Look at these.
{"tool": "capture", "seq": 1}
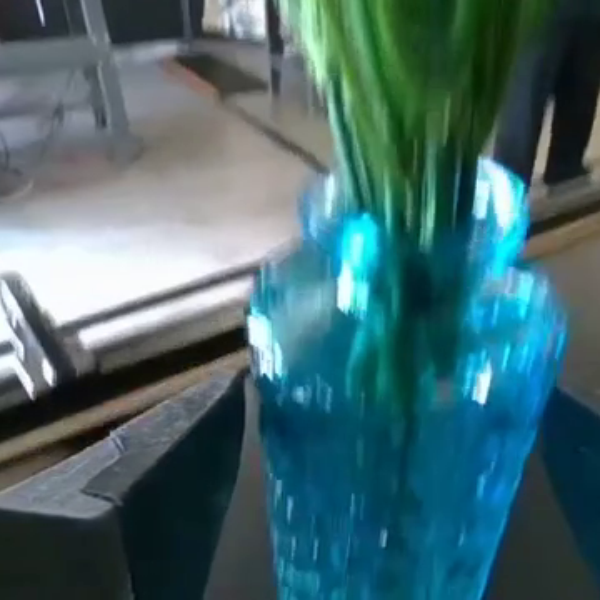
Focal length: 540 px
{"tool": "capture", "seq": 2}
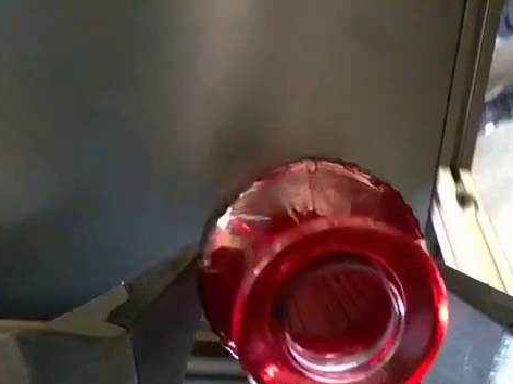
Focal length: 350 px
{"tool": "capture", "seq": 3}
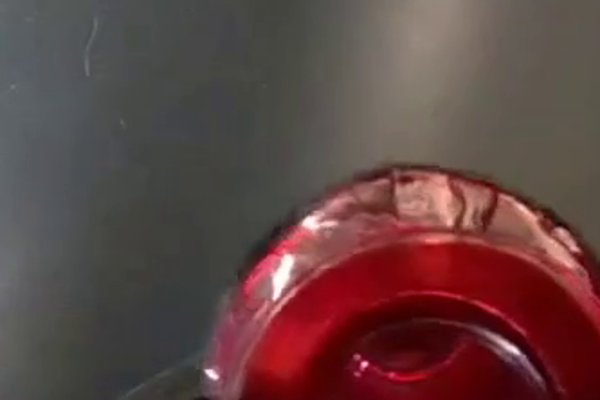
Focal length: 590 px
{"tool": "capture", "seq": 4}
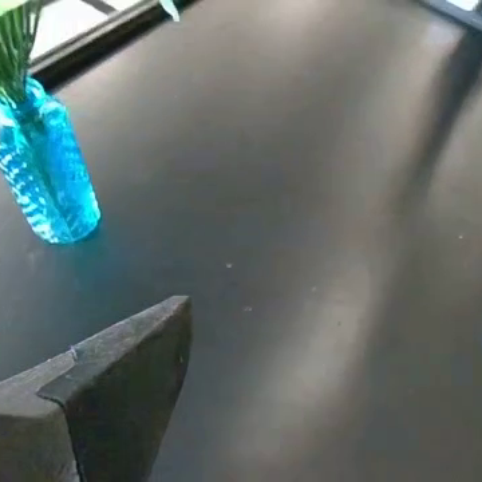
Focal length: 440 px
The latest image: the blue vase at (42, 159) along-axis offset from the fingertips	197 millimeters
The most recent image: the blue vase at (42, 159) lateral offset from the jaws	188 millimeters left
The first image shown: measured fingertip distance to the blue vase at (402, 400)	27 millimeters
